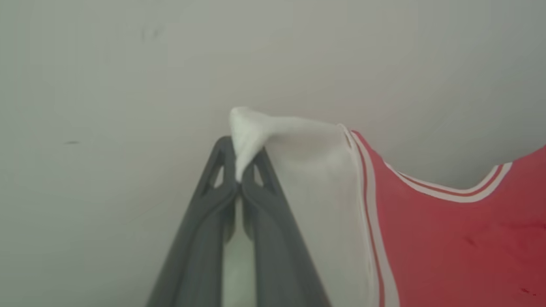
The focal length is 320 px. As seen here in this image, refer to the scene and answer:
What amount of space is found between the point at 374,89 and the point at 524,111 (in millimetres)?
288

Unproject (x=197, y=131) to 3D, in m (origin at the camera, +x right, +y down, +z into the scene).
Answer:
(-0.087, -0.026, 0.357)

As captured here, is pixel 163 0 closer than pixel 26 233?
Yes

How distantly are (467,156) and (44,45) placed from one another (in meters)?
0.58

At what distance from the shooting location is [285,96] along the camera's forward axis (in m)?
0.37

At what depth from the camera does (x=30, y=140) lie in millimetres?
305

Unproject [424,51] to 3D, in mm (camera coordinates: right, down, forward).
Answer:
(190, -129, 403)

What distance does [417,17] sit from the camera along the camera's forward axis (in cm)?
37.7

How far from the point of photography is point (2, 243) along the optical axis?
1.139 ft

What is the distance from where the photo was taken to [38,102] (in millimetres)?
292

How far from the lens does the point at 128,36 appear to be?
290 millimetres

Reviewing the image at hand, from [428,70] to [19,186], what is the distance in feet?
1.66

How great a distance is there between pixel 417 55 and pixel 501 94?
6.95 inches

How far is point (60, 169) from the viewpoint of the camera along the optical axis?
32.9cm

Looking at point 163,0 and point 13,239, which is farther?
point 13,239

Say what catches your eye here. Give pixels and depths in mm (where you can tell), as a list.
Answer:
- pale wall (94, 27): 277 mm
- garment (486, 263)

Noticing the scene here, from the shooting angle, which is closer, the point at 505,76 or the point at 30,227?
the point at 30,227

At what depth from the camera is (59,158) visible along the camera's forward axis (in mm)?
323
